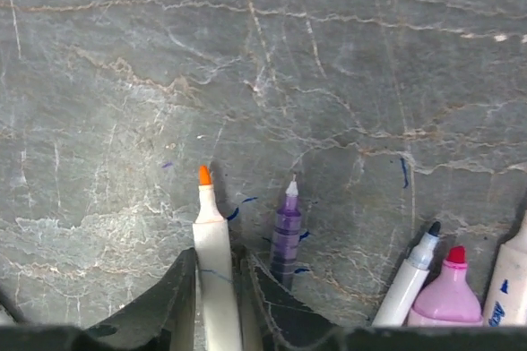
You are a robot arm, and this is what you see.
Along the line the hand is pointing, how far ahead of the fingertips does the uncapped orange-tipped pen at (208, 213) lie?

approx. 0.8 centimetres

